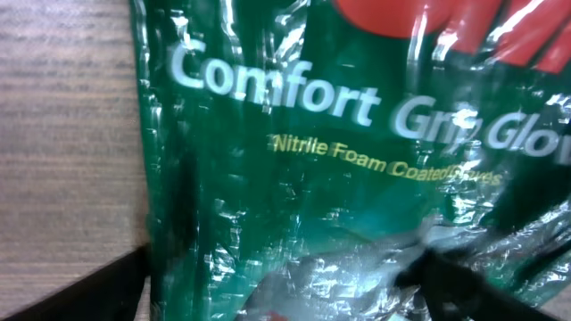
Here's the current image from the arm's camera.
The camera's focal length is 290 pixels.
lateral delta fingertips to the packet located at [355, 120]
Right by 1.8 cm

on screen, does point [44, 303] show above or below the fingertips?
Below

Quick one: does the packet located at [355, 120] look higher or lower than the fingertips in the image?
Higher

